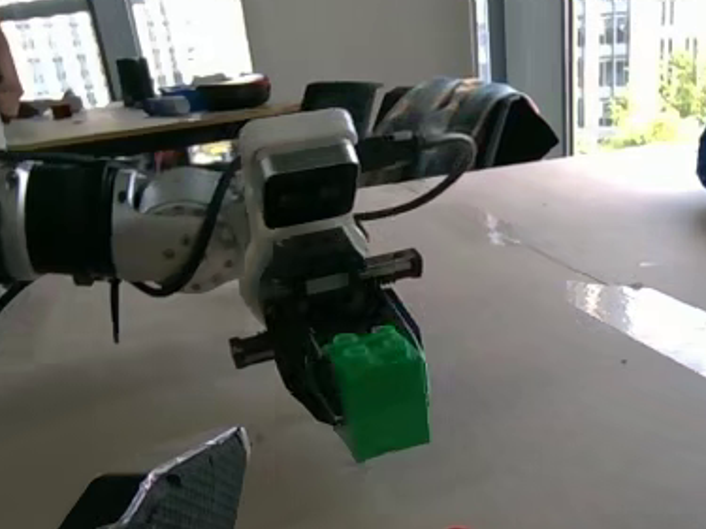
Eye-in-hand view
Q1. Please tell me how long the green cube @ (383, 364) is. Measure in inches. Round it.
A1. 2 inches.

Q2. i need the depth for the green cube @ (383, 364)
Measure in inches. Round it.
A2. 11 inches.

